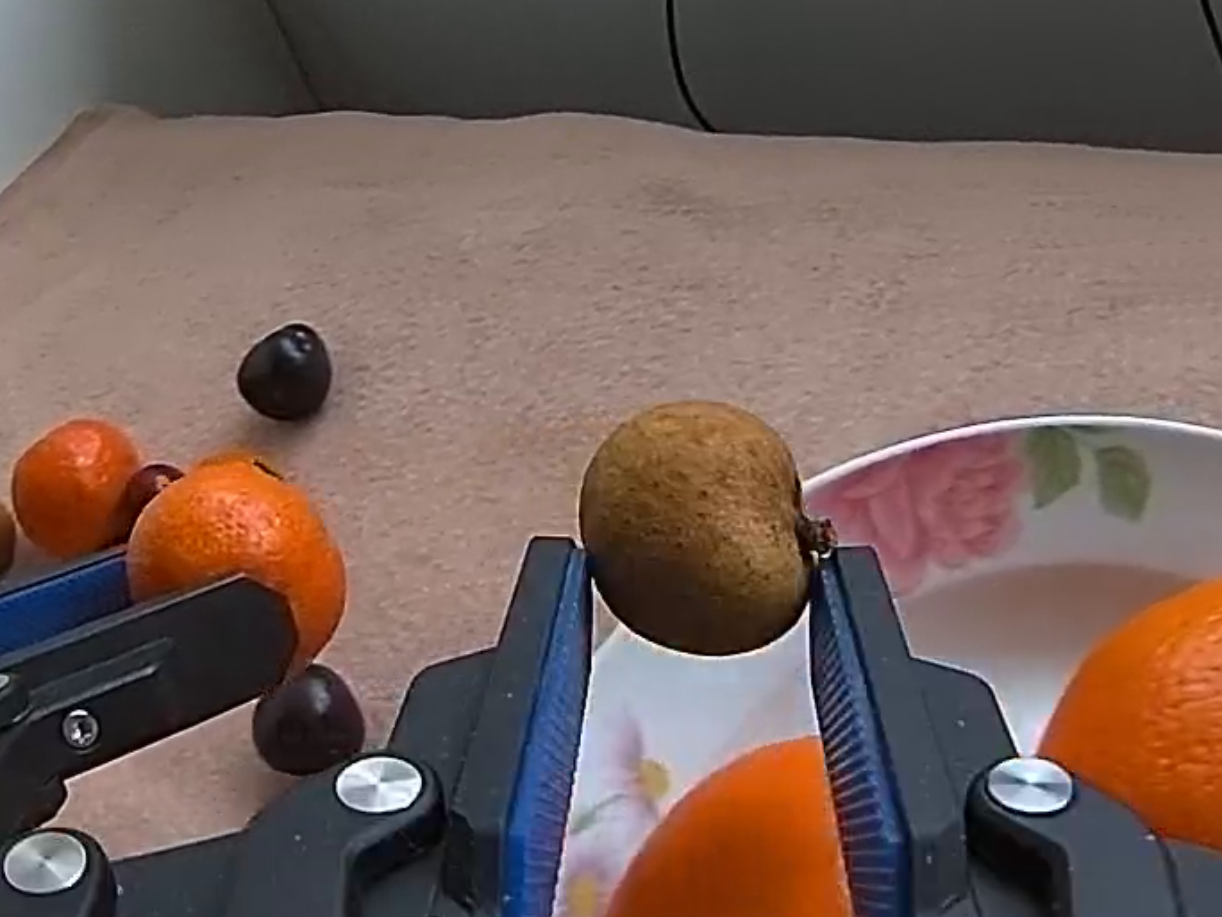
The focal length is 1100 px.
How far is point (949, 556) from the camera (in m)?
0.20
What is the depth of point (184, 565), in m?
0.15
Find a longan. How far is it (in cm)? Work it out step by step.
Pixel: (695, 526)
Endpoints: (664, 403), (725, 657)
Size in the image = sqrt((725 - 664)^2 + (657 - 403)^2) = 261 px
True size: about 3.0 cm
Distance from the camera = focal length * true size / size in the image = 1100 * 3.0 / 261 = 12.6 cm
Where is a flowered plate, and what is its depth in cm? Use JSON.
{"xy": [1058, 483], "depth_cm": 20.0}
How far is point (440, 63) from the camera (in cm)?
57.2
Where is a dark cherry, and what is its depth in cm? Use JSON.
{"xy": [308, 715], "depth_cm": 20.9}
